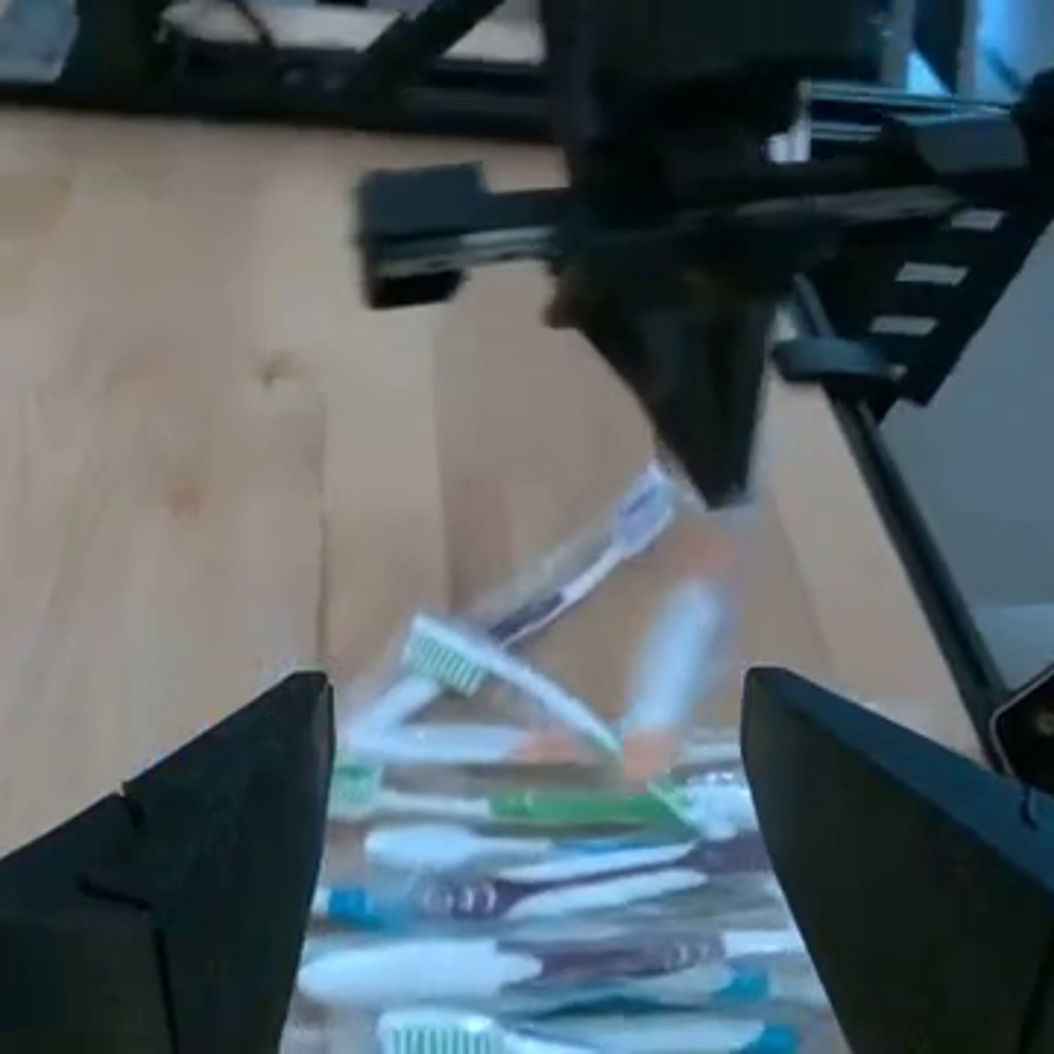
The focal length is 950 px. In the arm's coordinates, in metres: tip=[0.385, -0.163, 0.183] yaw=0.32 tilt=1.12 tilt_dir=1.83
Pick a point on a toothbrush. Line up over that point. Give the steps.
Toothbrush: at (666, 967)
Going straight down, the gripper lands: below the picture
Gap right in the picture ≈ 0.067 m
Gap up in the picture ≈ 0.027 m
Picture right, in the arm's axes = (cos(yaw), sin(yaw)) = (cos(0.32), sin(0.32)) = (0.949, 0.315)
Picture up, in the arm's axes = (-sin(yaw), cos(yaw)) = (-0.315, 0.949)
Move = gap right * picture right + gap up * picture up = 0.067 * (0.949, 0.315) + 0.027 * (-0.315, 0.949) = (0.055, 0.047) m
Target = tip + move = (0.385, -0.163) + (0.055, 0.047) = (0.440, -0.116) m
Length of the move = sqrt(0.055^2 + 0.047^2) = 0.072 m
Lined up to begin with (within 0.02 m)? 0.072 >= 0.02, so no
